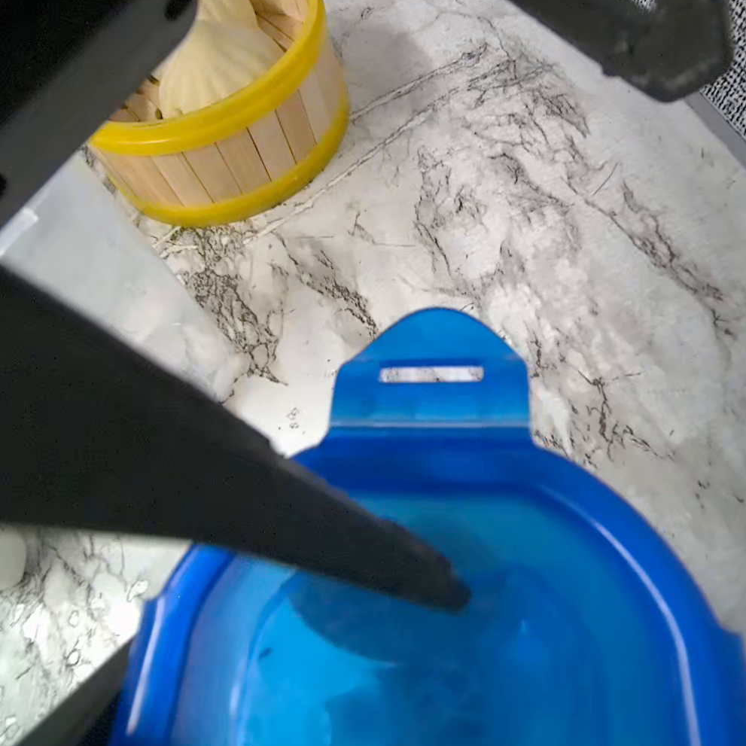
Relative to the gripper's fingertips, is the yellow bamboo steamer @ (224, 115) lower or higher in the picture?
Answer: higher
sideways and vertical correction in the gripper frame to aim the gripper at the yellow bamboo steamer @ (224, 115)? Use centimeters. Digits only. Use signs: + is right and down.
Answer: [-10.2, -7.6]
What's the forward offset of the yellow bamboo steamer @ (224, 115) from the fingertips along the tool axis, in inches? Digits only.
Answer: 8.2
